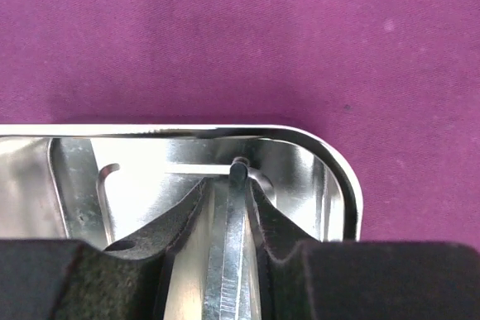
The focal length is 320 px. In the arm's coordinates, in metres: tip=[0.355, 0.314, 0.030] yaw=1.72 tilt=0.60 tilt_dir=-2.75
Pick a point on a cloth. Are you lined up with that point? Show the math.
Cloth: pixel (374, 50)
Where the gripper would land if lowered straight down: (230, 184)
Error right in the picture ≈ 0.059 m
Error up in the picture ≈ 0.061 m
Picture right, in the arm's axes = (cos(yaw), sin(yaw)) = (cos(1.72), sin(1.72)) = (-0.149, 0.989)
Picture up, in the arm's axes = (-sin(yaw), cos(yaw)) = (-0.989, -0.149)
Move = error right * picture right + error up * picture up = 0.059 * (-0.149, 0.989) + 0.061 * (-0.989, -0.149) = (-0.069, 0.049) m
Goal = tip + move = (0.355, 0.314) + (-0.069, 0.049) = (0.286, 0.363) m
Length of the move = sqrt((-0.069)^2 + 0.049^2) = 0.085 m
Lined up (within 0.02 m)? 0.085 >= 0.02, so no
